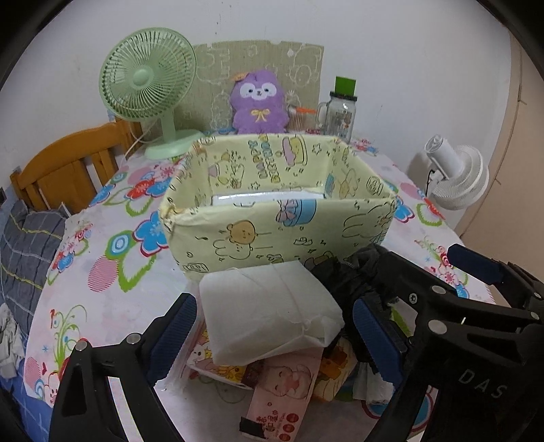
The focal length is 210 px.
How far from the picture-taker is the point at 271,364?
0.127m

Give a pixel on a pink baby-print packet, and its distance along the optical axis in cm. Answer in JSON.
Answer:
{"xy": [289, 388], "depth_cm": 11.8}

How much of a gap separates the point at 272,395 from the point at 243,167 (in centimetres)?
25.4

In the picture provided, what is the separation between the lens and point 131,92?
0.258 metres

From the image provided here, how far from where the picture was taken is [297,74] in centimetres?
46.4

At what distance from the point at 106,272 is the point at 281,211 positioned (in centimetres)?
23.9

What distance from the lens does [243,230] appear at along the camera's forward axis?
14.7 cm

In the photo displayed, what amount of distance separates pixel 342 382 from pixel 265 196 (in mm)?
245

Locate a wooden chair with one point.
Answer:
[68,163]

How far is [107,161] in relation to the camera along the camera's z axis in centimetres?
51.9

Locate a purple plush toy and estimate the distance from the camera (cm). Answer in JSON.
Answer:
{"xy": [258, 102], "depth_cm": 42.5}

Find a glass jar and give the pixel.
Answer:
[338, 116]

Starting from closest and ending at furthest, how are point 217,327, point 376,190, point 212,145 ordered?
point 217,327, point 376,190, point 212,145

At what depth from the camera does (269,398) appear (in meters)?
0.115

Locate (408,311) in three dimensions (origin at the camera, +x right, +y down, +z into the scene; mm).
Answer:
(147, 81, 184)

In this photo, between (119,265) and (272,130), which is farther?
(272,130)

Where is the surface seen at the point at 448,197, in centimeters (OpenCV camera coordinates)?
(61.4, -14.4, 53.9)

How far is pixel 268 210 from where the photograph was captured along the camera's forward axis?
13.9cm

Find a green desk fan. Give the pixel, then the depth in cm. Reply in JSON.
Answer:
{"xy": [149, 88], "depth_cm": 27.2}

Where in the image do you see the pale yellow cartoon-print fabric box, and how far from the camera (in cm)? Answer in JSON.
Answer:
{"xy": [272, 235], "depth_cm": 15.5}

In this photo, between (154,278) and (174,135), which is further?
(174,135)

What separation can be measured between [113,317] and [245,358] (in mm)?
168

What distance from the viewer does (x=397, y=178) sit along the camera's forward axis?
39.2cm
